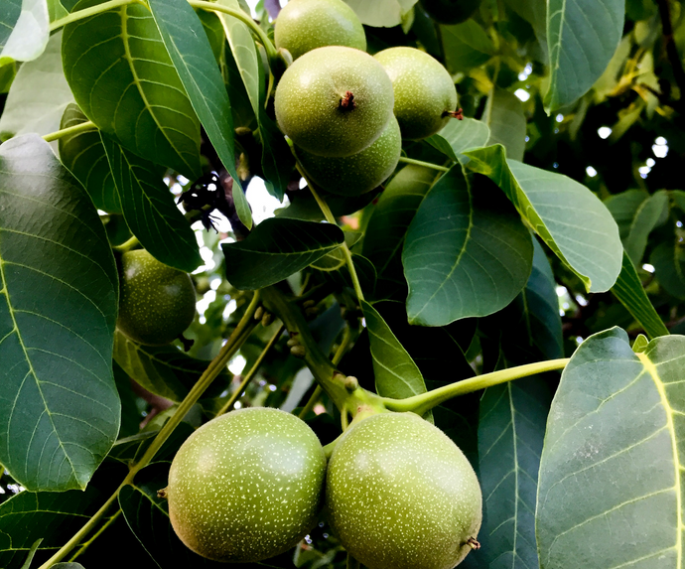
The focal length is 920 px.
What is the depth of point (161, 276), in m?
0.35
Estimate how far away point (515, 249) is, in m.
0.34
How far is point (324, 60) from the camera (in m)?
0.31
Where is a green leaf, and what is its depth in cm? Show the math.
Pixel: (510, 469)
Edges: (506, 566), (518, 379)
Apparent size = √((518 - 506)² + (566 - 379)²) = 187 px
Real size ≈ 6.6 cm
Distance = focal length × real size / apparent size = 920 × 6.6 / 187 = 32.5 cm
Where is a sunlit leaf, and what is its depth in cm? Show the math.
Pixel: (464, 252)
Edges: (444, 324), (483, 181)
Apparent size = √((483 - 444)² + (324 - 181)²) = 148 px
Real size ≈ 5.4 cm
Distance = focal length × real size / apparent size = 920 × 5.4 / 148 = 33.6 cm
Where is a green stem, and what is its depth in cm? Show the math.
Pixel: (170, 424)
Edges: (47, 567), (259, 297)
Apparent size = √((259 - 47)² + (567 - 297)²) = 343 px
Real size ≈ 12.5 cm
Distance = focal length × real size / apparent size = 920 × 12.5 / 343 = 33.5 cm
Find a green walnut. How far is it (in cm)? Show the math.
Pixel: (247, 485)
Edges: (182, 538), (313, 433)
Apparent size = √((313 - 182)² + (538 - 433)²) = 168 px
Real size ≈ 4.9 cm
Distance = focal length × real size / apparent size = 920 × 4.9 / 168 = 26.8 cm
